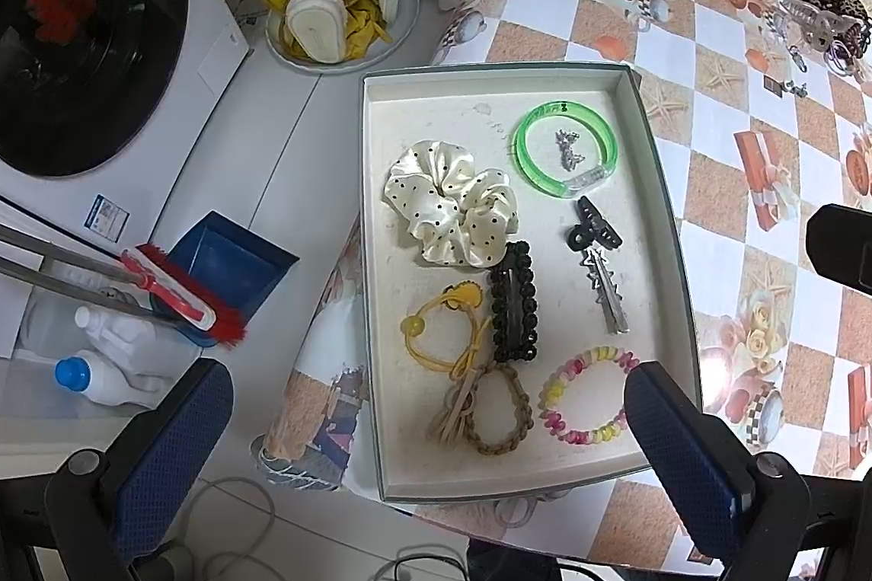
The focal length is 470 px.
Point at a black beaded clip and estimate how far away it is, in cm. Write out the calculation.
Position in the image: (512, 279)
Edges: (510, 242), (517, 360)
Size in the image = √((517 − 510)² + (360 − 242)²) = 118 px
Actual size ≈ 7.9 cm
Distance from the camera = focal length × actual size / size in the image = 470 × 7.9 / 118 = 31.5 cm
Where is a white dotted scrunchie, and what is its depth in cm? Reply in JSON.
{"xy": [461, 211], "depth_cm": 29.8}
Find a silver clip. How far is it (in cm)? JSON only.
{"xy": [592, 259], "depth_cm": 31.6}
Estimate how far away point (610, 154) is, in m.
0.334
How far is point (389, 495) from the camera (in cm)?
24.8
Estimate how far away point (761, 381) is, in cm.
28.6
